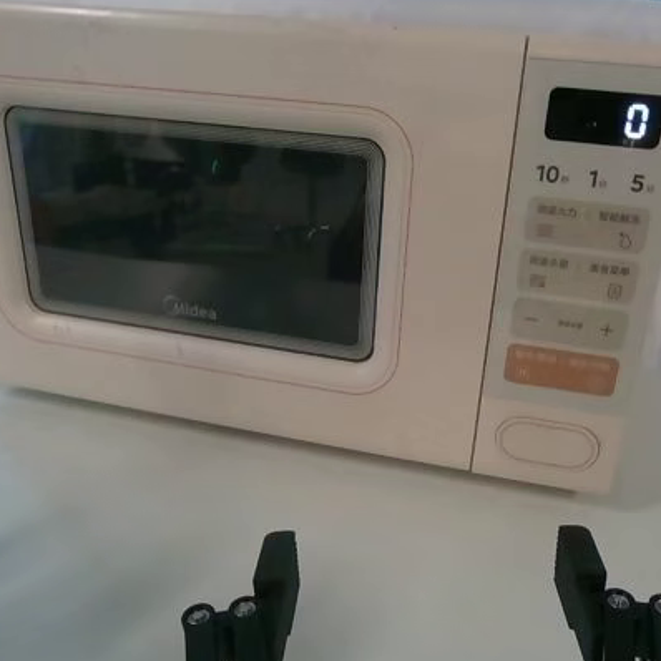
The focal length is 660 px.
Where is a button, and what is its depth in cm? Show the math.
Position in the image: (527, 439)
Edge pixels: (497, 435), (598, 451)
Size in the image = sqrt((598 - 497)^2 + (451 - 435)^2) = 102 px
Physical size ≈ 5.7 cm
Depth = focal length * physical size / size in the image = 660 * 5.7 / 102 = 36.9 cm
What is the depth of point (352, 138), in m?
0.33
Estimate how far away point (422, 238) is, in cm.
34.3
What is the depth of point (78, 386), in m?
0.43
